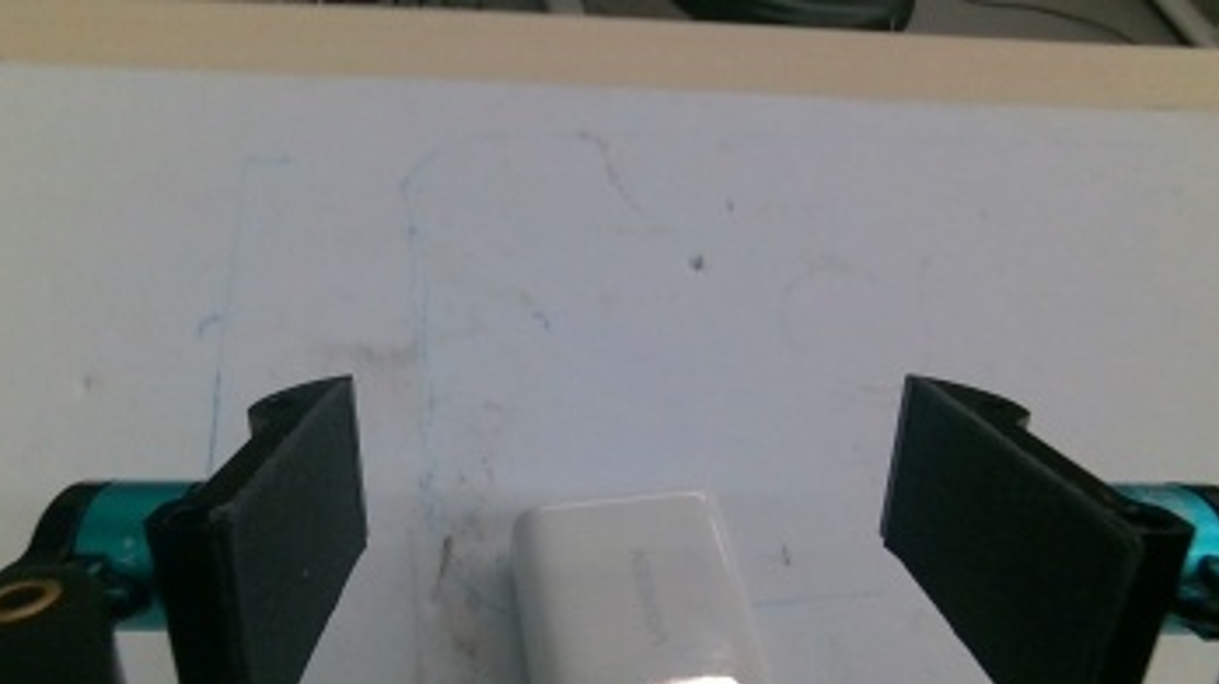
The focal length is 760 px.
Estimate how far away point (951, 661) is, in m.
0.19
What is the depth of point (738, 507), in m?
0.20
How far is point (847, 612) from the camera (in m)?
0.19
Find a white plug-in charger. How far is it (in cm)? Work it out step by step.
Pixel: (640, 619)
Endpoints: (527, 674), (758, 635)
Size in pixels = sqrt((758 - 527)**2 + (674 - 635)**2) = 234 px
True size ~ 4.8 cm
Depth = focal length * true size / size in pixels = 760 * 4.8 / 234 = 15.6 cm
